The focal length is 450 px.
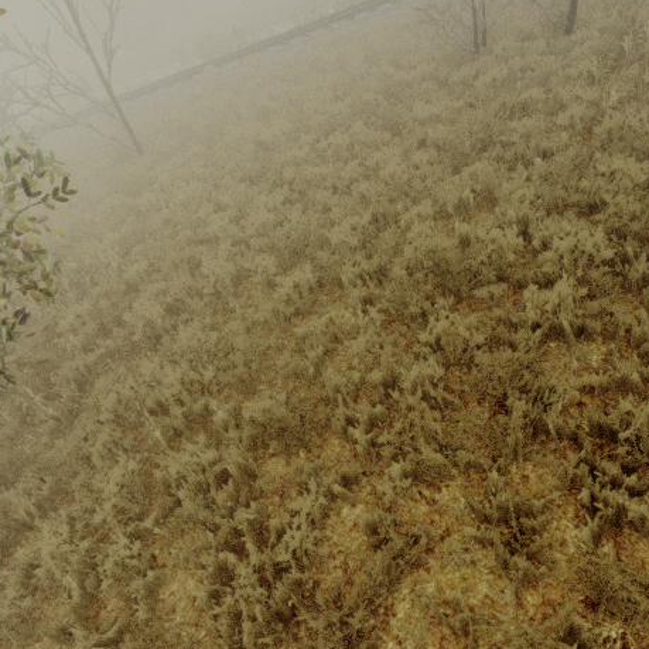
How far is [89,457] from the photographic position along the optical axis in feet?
17.4

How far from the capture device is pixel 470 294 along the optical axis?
5384 millimetres

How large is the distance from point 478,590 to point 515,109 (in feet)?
25.7

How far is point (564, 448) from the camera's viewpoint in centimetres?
401

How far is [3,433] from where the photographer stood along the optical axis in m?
5.63

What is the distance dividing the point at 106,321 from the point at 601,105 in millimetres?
8361

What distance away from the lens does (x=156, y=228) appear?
902 centimetres

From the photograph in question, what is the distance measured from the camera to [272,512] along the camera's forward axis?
168 inches

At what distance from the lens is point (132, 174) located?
11419mm

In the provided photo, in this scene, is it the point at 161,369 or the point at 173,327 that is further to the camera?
the point at 173,327

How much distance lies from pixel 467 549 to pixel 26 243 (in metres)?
4.79

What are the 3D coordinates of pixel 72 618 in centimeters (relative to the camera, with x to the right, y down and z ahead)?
(-209, 240, 380)

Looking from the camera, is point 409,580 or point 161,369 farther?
point 161,369

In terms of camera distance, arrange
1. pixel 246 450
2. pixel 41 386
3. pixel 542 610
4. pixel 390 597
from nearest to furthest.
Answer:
pixel 542 610 < pixel 390 597 < pixel 246 450 < pixel 41 386

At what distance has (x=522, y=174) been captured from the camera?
660 centimetres

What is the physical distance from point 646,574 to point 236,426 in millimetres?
3465

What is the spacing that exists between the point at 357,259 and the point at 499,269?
1.79 meters

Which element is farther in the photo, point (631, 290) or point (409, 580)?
point (631, 290)

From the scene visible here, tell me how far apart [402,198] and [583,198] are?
8.10 ft

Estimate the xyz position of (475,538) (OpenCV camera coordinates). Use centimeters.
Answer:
(109, 155, 365)

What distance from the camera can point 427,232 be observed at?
19.7 feet

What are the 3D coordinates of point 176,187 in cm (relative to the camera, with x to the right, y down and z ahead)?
(-352, -325, 1012)

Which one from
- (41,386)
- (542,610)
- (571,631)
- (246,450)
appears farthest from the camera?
(41,386)
